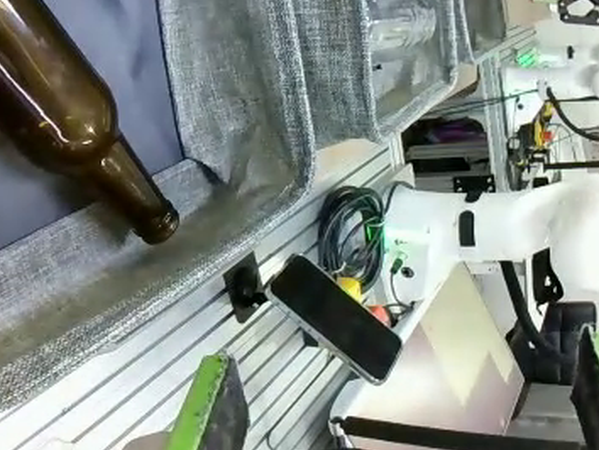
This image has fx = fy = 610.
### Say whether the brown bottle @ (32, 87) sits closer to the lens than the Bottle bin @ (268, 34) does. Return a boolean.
true

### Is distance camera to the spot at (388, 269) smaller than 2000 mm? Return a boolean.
true

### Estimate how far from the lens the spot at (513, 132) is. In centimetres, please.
approximately 194.7 cm

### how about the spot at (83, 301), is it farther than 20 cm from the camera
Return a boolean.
true

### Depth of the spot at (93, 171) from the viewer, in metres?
approximately 0.297 m

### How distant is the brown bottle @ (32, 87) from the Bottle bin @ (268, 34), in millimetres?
approximately 173 mm

